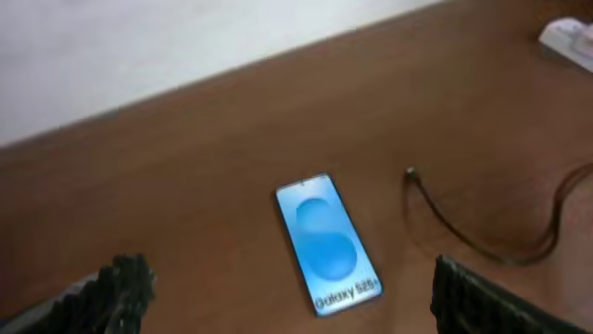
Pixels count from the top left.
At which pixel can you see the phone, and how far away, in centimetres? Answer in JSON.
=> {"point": [329, 243], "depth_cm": 34.3}
